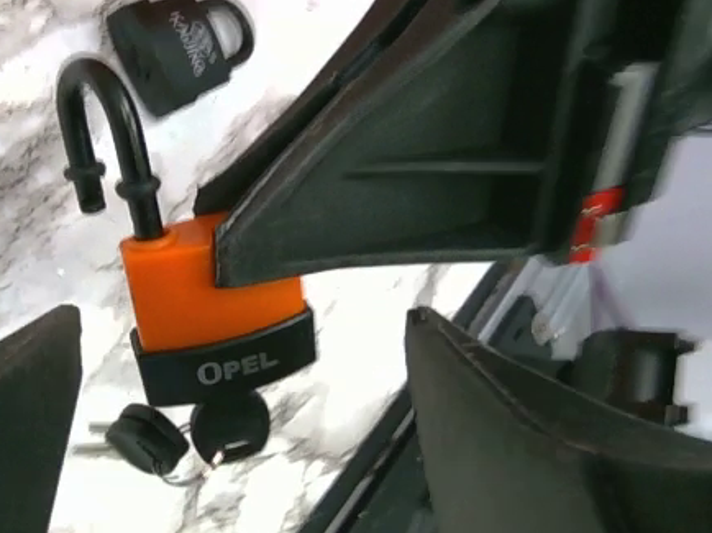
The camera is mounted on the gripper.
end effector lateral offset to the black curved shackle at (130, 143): left: 2.5 centimetres
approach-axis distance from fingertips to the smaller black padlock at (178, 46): 19.8 centimetres
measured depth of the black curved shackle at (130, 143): 14.1 centimetres
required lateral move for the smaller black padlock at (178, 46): left
